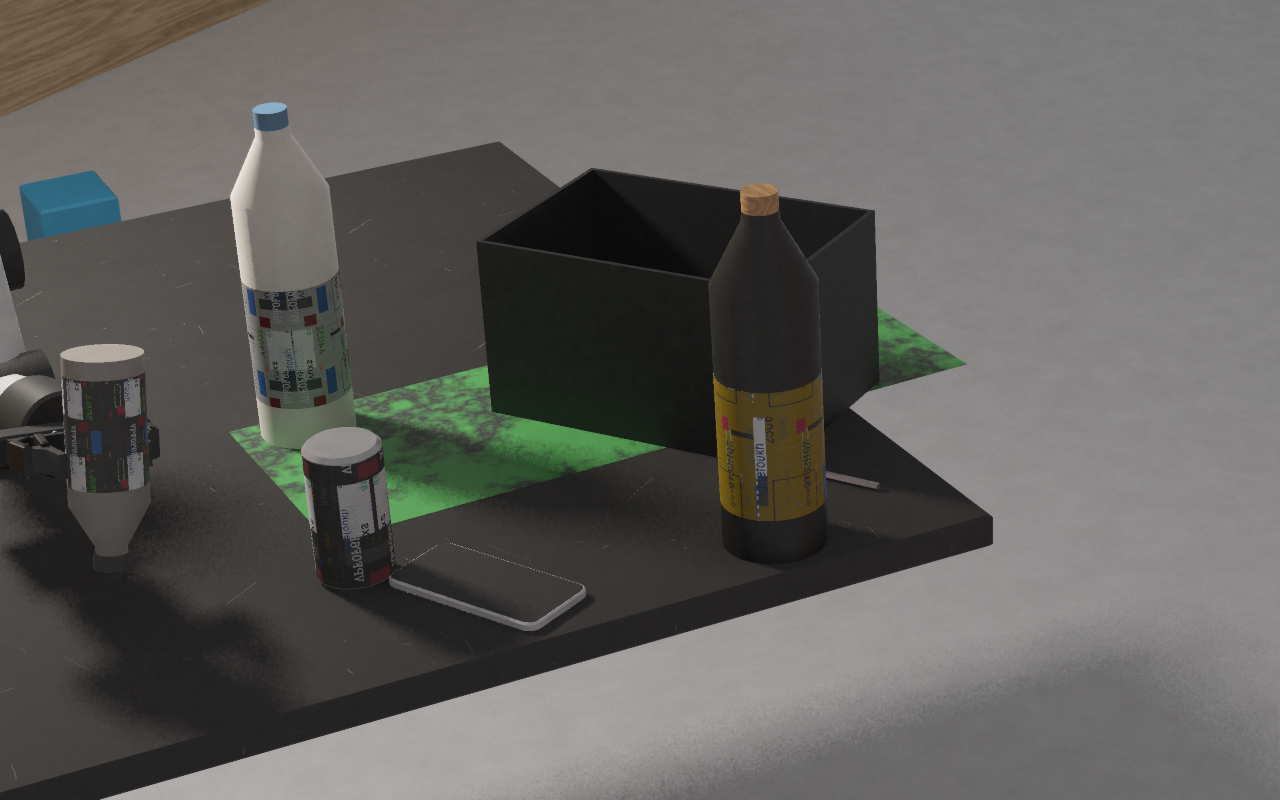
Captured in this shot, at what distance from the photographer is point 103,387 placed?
220.9cm

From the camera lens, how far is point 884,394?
4.735 meters

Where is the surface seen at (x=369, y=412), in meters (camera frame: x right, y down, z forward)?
(-0.252, 0.012, 2.648)

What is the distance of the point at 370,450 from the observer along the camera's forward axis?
2.296m

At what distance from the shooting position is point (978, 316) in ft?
16.408

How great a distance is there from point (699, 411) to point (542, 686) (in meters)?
1.502

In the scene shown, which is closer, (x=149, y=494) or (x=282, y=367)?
(x=149, y=494)

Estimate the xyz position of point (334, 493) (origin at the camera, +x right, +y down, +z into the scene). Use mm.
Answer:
(-246, 75, 2294)

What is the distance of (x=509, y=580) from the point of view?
2.320 meters

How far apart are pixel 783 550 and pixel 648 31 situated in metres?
4.369

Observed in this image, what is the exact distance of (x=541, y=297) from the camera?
2548 mm

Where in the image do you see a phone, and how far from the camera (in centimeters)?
(488, 586), 231.3 centimeters

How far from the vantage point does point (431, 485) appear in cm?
250.3

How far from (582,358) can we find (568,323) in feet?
0.113

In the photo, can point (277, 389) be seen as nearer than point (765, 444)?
No

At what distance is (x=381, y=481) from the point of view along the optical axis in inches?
91.04

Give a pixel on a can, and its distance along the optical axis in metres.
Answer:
(348,508), 2.300 metres

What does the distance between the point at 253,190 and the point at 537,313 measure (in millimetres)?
276

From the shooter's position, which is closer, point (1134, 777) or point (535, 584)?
point (535, 584)
